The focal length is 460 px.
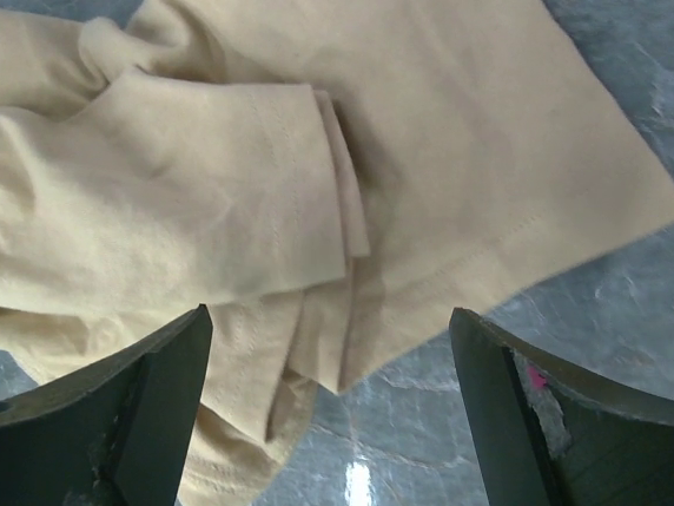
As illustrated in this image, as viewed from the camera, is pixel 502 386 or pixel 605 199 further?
pixel 605 199

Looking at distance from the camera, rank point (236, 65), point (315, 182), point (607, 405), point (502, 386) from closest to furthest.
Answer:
point (607, 405) < point (502, 386) < point (315, 182) < point (236, 65)

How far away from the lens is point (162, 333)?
0.121 m

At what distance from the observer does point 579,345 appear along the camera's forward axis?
0.173 metres

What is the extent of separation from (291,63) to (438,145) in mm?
63

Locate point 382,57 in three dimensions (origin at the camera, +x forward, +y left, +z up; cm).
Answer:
(16.3, -1.6, 6.9)

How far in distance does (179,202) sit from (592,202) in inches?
5.76

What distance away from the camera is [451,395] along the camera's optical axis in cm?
19.8

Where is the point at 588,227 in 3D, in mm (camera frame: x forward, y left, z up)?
(163, -89, 9)

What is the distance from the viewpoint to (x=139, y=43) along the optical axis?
0.184 m

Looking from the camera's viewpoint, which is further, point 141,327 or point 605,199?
point 141,327

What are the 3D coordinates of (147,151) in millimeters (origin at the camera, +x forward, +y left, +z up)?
(180, 74, 40)

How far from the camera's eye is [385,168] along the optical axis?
0.579ft

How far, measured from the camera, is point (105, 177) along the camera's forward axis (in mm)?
172

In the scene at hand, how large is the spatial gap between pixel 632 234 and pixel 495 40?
0.082 metres

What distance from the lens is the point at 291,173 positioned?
0.521 feet

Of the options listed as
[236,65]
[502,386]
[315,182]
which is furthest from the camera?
[236,65]

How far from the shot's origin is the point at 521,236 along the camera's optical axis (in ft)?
0.563

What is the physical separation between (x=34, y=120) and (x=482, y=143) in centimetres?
17.7

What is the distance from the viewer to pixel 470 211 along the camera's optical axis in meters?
0.178

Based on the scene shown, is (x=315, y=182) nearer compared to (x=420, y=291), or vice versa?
(x=315, y=182)

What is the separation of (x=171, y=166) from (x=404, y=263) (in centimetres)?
9.9
